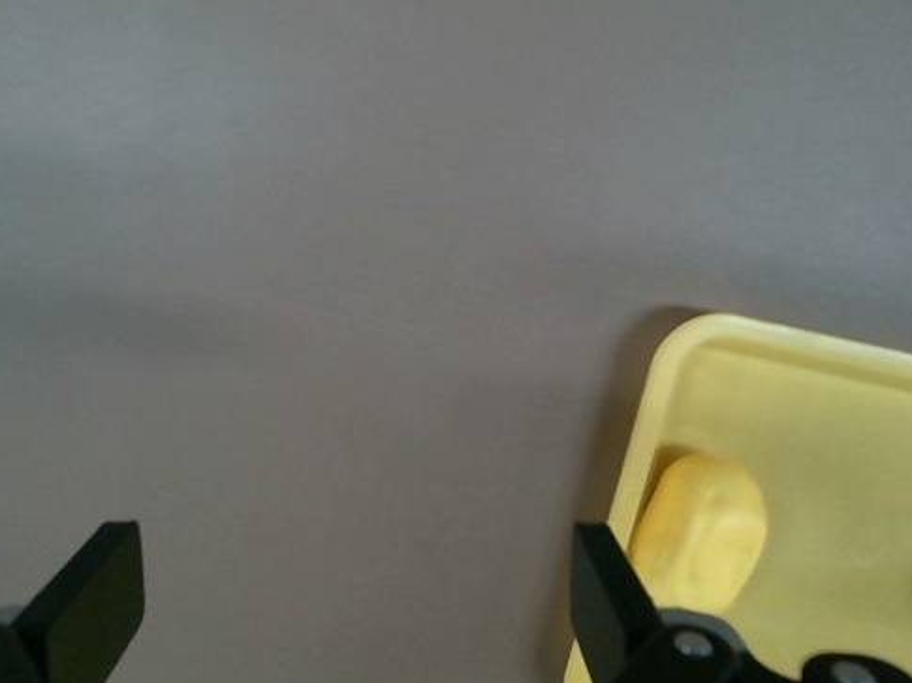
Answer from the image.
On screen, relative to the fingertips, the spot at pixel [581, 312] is higher.
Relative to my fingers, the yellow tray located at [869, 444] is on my right.
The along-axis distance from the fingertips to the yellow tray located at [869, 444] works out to 0.261 meters.
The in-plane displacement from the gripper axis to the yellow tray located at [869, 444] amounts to 0.286 meters right and 0.050 meters down.
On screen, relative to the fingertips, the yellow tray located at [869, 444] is higher.
